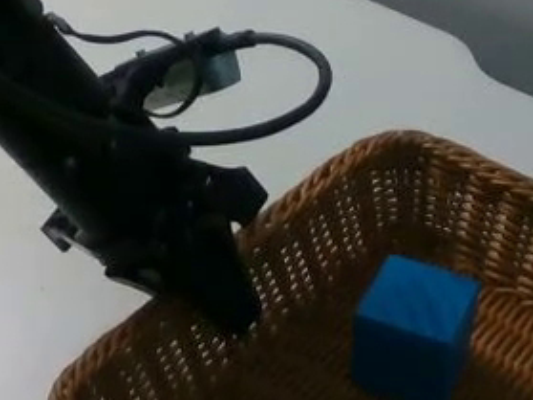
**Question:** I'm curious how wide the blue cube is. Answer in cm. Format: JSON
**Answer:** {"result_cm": 5.7}

